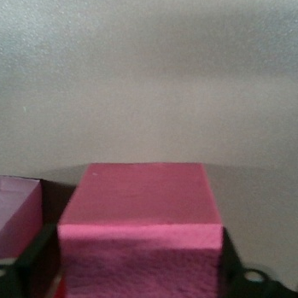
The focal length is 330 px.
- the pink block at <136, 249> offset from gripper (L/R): 0.3 centimetres right
